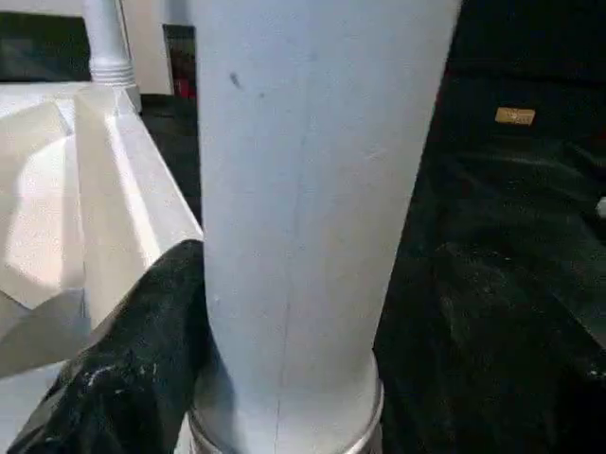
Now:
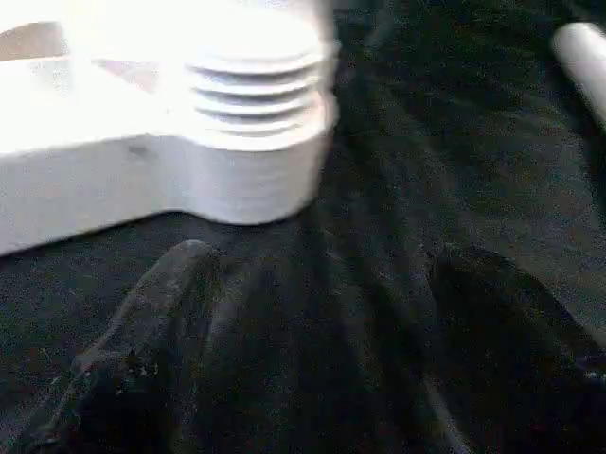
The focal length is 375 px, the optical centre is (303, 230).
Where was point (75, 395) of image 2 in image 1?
on the gripper
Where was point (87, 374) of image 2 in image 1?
on the gripper
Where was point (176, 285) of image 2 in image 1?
on the gripper
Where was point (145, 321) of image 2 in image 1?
on the gripper
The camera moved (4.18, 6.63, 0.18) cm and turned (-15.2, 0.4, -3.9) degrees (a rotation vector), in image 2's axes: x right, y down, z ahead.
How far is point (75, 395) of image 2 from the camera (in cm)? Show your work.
Match in image 1: it moves with the camera, so can't triangulate
Depth by eye ≈ 5.2 cm
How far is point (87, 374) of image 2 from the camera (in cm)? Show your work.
Match in image 1: it moves with the camera, so can't triangulate
Depth by eye ≈ 5.5 cm
